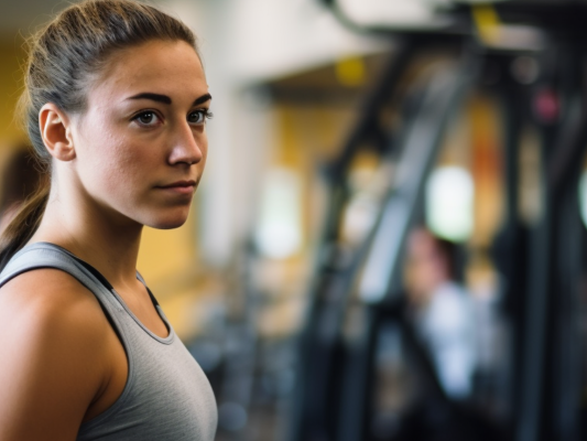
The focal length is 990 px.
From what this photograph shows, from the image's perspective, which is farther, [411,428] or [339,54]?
[339,54]

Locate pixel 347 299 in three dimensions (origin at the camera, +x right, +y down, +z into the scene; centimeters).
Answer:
(20, 29, 369)

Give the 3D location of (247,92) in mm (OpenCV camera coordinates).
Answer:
(-270, -752, 5828)

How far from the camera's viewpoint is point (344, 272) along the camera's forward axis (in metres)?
3.70

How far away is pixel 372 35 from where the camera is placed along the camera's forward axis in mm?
3657

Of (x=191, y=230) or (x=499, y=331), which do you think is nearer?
(x=499, y=331)

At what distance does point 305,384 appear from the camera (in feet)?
12.0

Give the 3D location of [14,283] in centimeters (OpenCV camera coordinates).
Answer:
(-23, 5, 84)

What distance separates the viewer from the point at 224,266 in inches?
292

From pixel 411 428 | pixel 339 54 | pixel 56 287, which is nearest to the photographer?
pixel 56 287

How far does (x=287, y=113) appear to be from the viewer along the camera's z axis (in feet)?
29.2

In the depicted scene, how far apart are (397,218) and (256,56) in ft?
13.1

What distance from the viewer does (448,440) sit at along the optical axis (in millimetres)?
4114

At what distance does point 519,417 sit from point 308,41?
126 inches

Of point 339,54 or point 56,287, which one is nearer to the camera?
point 56,287

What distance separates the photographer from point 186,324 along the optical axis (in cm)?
928

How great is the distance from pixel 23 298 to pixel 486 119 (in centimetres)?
938

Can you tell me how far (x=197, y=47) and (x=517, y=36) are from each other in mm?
3113

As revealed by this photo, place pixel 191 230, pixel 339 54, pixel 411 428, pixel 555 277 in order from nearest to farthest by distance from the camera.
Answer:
pixel 555 277 < pixel 411 428 < pixel 339 54 < pixel 191 230

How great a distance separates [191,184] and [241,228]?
23.4 feet

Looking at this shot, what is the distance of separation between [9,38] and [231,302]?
14.9 ft

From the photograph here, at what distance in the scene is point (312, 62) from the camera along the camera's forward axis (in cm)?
640

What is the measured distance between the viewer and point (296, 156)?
8945mm
